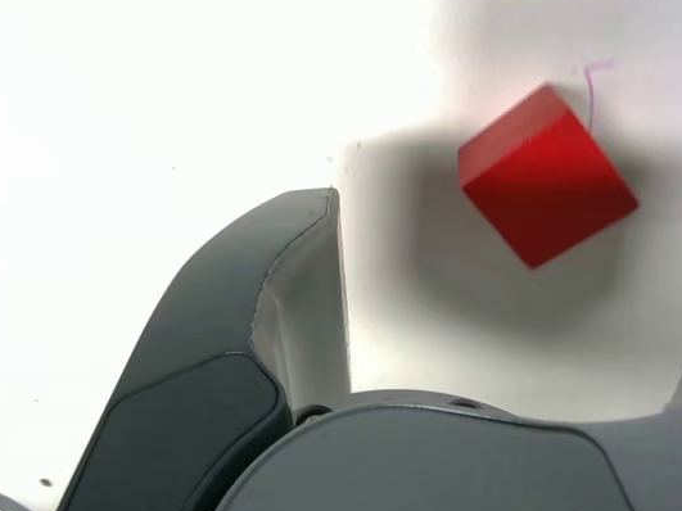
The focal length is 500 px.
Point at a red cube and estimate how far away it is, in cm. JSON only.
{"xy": [534, 171], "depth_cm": 15.5}
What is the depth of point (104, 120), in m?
0.22
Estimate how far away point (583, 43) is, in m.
0.17
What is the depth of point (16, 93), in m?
0.22
